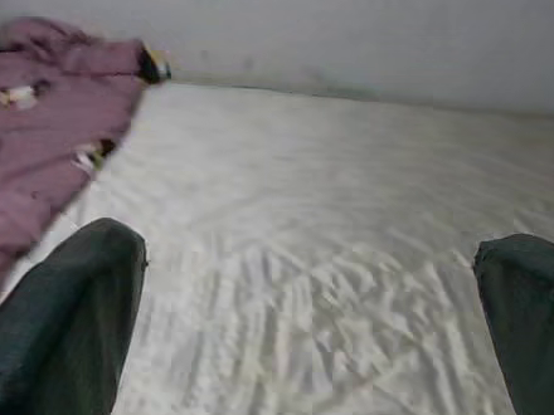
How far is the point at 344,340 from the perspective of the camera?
0.625 metres

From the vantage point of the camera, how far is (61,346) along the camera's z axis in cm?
6.3

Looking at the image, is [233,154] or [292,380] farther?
[233,154]

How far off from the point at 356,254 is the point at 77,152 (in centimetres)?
53.3

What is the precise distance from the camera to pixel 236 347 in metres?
0.595

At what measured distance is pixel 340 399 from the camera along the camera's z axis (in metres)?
0.547

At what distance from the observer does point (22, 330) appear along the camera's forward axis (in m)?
0.062

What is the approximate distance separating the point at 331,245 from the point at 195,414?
36.2 centimetres

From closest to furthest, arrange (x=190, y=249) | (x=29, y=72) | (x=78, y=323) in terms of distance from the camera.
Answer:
(x=78, y=323) < (x=190, y=249) < (x=29, y=72)

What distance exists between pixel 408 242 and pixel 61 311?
80.1 centimetres

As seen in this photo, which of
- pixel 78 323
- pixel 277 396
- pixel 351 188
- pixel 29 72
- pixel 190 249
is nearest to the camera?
pixel 78 323

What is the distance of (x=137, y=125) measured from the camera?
3.691 feet

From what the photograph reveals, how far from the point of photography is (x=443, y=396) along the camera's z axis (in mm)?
564

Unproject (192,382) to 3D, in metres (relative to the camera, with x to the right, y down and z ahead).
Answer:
(-0.092, 0.190, 0.545)

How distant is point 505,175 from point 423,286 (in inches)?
18.72

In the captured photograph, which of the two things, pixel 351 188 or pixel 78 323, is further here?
pixel 351 188

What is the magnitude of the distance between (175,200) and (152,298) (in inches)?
9.96

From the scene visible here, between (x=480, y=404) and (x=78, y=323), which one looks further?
(x=480, y=404)

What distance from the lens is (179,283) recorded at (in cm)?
68.3

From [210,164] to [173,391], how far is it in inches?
21.31

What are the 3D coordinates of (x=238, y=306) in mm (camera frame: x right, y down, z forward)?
(-51, 128, 658)

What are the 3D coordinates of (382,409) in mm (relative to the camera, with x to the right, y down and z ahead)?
(112, 216, 541)

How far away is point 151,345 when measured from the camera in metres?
0.586
